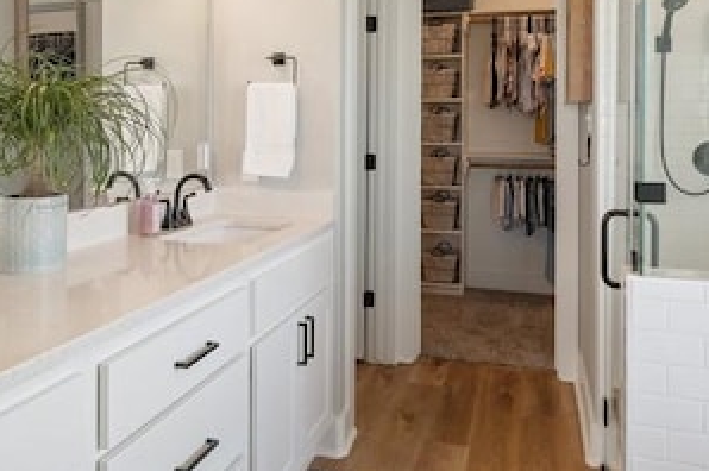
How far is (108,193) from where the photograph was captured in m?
2.06

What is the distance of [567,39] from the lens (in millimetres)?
2776

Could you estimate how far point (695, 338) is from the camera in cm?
161

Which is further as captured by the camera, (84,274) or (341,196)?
(341,196)

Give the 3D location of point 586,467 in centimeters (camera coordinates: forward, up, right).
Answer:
(262, -85, 87)

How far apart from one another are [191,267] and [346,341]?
1.19 metres

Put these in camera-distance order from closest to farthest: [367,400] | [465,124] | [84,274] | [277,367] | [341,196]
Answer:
1. [84,274]
2. [277,367]
3. [341,196]
4. [367,400]
5. [465,124]

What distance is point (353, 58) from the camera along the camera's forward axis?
262cm

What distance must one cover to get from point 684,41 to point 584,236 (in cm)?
124

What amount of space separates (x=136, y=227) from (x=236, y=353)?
646 mm

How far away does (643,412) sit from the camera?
167 cm

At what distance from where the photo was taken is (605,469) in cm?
255

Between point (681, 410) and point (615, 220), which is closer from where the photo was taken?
point (681, 410)

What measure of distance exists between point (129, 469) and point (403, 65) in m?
2.52

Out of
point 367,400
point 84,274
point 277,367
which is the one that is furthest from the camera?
point 367,400

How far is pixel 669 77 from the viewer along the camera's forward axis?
181 centimetres

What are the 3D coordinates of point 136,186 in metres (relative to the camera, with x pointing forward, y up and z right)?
(2.17, 0.18, -0.75)

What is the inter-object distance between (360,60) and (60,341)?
242 centimetres

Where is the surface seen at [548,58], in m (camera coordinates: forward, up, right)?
(4.54, 1.31, 1.41)

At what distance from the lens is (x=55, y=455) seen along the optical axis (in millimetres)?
1130

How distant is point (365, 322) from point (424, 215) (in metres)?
1.59

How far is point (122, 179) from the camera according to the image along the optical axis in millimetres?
2117
